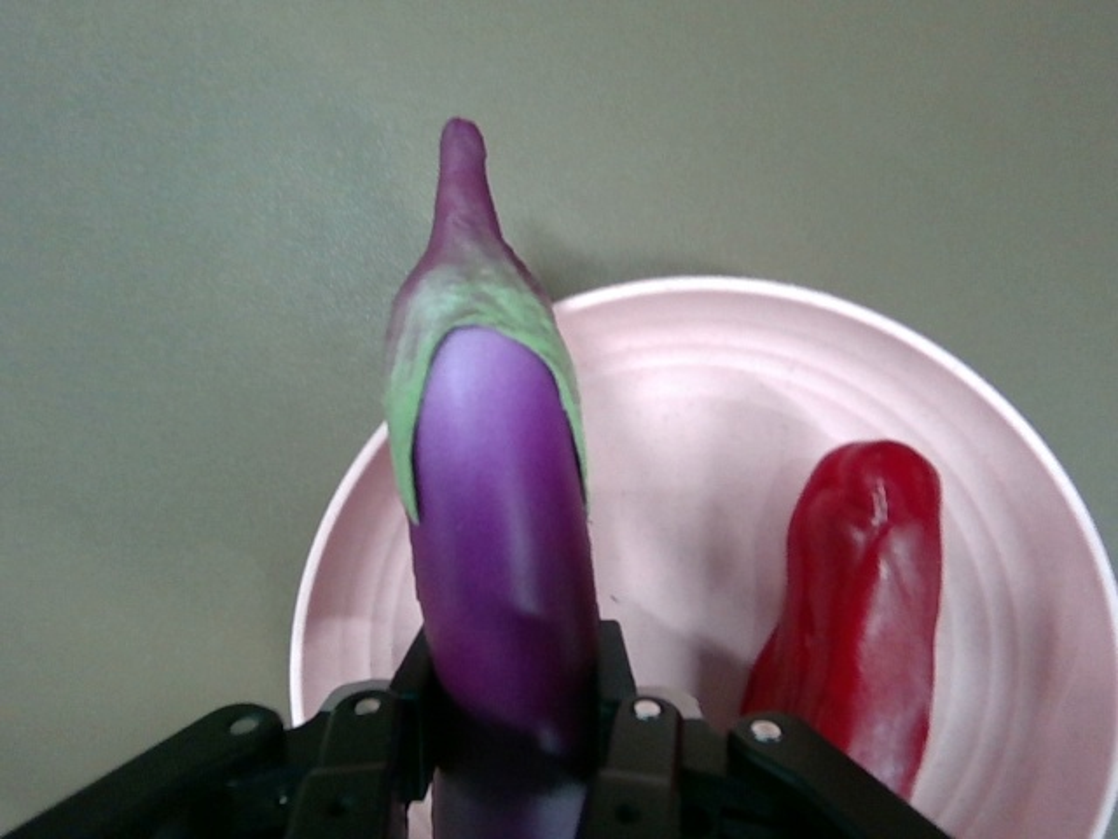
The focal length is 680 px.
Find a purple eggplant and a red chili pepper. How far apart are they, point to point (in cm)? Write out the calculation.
Purple eggplant: at (486, 446), depth ≈ 11.7 cm
Red chili pepper: at (848, 656), depth ≈ 13.5 cm
Difference in the image plane ≈ 8.2 cm
Depth difference = 13.5 − 11.7 = 1.8 cm
Distance = √(difference in the image plane² + depth difference²) = √(8.2² + 1.8²) = 8.4 cm
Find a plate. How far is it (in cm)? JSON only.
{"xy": [720, 383], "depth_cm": 17.4}
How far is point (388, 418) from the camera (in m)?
0.127
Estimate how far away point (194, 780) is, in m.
0.097
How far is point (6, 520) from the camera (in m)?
0.197
